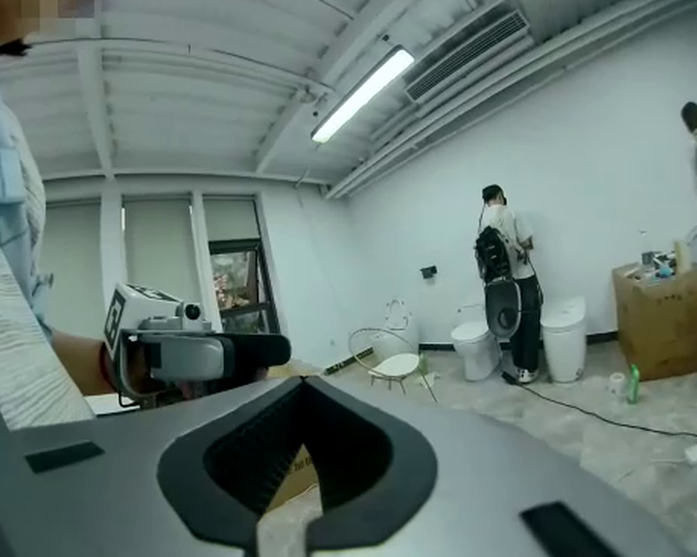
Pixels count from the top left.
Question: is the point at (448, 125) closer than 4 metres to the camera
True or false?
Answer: true

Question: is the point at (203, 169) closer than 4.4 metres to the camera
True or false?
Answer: true

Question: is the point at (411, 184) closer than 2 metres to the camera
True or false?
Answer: false

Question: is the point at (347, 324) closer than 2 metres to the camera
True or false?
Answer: false

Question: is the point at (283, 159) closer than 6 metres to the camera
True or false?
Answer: true

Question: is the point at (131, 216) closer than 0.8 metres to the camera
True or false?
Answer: false

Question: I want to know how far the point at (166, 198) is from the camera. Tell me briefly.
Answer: Close to 2.05 metres.

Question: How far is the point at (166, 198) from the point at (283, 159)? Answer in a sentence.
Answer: It comes to 1.54 metres.

